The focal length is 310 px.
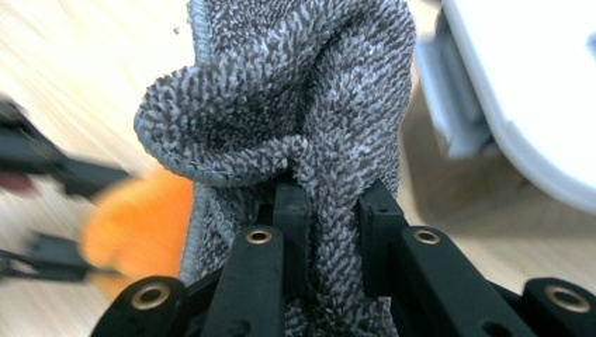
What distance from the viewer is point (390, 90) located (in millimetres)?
87

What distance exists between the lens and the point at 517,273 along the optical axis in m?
0.236

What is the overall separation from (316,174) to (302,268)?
0.026 m

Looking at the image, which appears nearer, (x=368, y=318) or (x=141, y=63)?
(x=368, y=318)

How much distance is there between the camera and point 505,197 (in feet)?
0.880

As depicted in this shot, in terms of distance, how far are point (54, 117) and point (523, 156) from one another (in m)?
0.323

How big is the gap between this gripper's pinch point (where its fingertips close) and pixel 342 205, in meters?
0.030

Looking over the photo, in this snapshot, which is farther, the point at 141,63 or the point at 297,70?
the point at 141,63

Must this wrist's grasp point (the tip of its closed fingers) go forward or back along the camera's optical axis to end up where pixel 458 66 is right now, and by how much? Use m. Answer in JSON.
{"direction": "forward", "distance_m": 0.055}

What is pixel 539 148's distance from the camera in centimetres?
12.4

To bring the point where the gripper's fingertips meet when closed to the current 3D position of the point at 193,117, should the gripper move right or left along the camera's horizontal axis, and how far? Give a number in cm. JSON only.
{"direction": "left", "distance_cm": 3.4}

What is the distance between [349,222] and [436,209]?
20.0 cm

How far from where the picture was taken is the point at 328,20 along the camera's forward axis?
0.264 ft

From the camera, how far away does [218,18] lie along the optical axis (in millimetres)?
90

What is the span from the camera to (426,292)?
5.5cm

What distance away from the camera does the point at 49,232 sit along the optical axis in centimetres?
20.9

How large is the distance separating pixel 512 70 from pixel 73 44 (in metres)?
0.355

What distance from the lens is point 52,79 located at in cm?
26.8

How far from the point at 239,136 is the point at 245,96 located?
1.2cm

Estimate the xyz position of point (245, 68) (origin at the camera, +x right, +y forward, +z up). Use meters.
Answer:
(-0.013, 0.076, 0.025)

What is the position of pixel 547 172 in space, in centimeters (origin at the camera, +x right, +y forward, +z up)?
(10.1, 12.3, -0.2)

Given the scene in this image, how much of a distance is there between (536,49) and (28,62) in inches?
15.09

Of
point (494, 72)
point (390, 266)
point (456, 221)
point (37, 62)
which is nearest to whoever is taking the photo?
point (390, 266)

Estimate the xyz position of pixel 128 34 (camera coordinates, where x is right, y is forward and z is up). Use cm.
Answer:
(-16.9, 30.3, 13.4)

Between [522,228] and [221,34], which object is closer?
[221,34]

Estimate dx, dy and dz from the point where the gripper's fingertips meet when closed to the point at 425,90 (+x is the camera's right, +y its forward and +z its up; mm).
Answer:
(60, 52, 48)

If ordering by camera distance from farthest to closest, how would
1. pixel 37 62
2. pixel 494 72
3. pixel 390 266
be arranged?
1. pixel 37 62
2. pixel 494 72
3. pixel 390 266
